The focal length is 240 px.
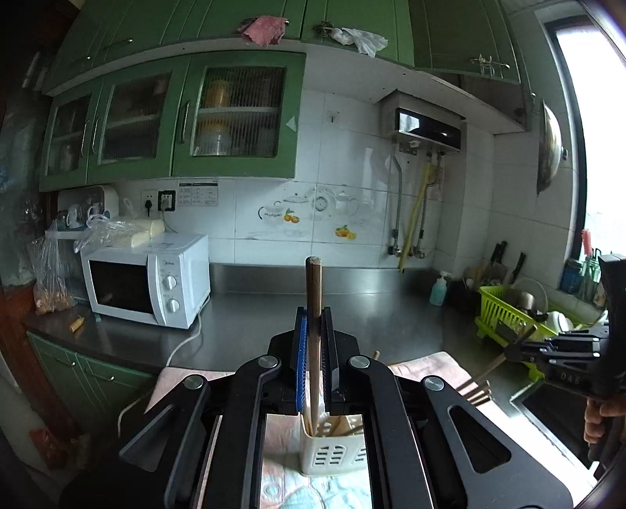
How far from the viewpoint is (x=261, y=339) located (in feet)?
2.257

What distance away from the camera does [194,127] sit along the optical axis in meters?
0.561

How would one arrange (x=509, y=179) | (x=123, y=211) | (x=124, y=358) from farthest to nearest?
(x=509, y=179), (x=123, y=211), (x=124, y=358)

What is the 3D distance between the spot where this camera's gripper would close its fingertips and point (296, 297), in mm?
908

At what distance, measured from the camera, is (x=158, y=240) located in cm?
71.9

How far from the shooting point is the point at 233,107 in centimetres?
59.6

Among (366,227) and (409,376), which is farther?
(366,227)

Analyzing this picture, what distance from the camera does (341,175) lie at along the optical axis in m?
0.992

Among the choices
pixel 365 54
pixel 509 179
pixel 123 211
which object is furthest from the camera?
pixel 509 179

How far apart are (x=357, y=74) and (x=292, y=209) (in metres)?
0.600

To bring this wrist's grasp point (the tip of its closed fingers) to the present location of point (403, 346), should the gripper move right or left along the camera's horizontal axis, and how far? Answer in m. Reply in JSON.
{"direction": "right", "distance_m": 0.281}

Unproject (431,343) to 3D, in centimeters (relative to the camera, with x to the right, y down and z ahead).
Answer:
(39.4, 30.7, 71.5)

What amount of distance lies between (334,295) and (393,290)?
0.316 metres

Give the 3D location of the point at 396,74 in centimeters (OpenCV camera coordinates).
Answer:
(26.6, -59.1, 60.4)

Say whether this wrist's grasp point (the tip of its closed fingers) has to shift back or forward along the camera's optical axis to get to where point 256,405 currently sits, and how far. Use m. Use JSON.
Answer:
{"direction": "back", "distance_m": 0.074}

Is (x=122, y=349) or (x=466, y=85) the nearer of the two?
(x=122, y=349)

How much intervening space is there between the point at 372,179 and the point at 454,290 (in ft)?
2.134

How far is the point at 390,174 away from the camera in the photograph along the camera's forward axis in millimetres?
1023

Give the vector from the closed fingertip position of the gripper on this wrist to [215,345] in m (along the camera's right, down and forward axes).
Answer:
(-0.290, 0.232, 0.492)

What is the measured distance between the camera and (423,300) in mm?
1072

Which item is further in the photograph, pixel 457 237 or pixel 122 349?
pixel 457 237

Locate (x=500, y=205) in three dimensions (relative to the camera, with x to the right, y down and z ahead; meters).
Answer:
(0.925, -0.237, 0.930)

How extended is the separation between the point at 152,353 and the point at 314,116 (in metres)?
1.045

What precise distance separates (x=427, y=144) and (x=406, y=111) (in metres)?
0.178

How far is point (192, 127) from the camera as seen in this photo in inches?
21.91

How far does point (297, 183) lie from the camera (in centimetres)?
96.7

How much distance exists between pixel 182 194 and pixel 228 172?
416 millimetres
